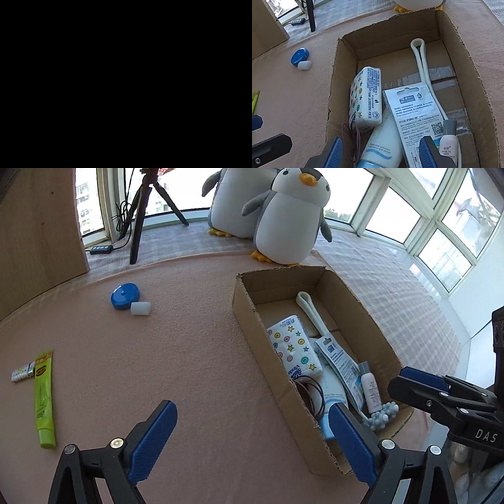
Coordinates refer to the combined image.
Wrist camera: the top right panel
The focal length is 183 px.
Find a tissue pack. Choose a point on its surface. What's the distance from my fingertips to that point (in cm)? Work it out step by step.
Where the fingertips would meet: pixel (381, 143), depth ≈ 12.9 cm
Tissue pack: pixel (367, 101), depth ≈ 21.5 cm
Ahead = object depth - fingertip depth = 21.5 - 12.9 = 8.6 cm
Right of the fingertips ≈ -1.6 cm
Down from the fingertips ≈ -2.7 cm
Straight-line distance = sqrt(ahead^2 + right^2 + down^2) = sqrt(8.6^2 + (-1.6)^2 + (-2.7)^2) = 9.2 cm
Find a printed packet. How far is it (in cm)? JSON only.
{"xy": [414, 115], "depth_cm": 20.5}
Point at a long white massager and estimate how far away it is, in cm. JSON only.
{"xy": [423, 71], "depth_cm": 25.1}
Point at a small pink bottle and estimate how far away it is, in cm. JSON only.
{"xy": [448, 145], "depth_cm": 17.0}
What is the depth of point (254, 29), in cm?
47.8
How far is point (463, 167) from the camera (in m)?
0.180
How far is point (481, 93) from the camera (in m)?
0.163
